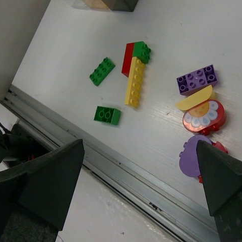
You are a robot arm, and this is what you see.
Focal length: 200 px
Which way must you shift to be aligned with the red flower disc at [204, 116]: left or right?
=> right
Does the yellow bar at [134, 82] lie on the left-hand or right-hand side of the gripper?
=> left
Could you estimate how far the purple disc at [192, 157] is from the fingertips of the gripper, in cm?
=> 15.9
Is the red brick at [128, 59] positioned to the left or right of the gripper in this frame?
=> left
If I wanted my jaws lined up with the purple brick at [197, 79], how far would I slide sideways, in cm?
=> 8.7 right
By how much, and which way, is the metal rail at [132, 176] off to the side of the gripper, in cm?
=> 2.2 left
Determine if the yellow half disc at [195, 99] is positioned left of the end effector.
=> nope
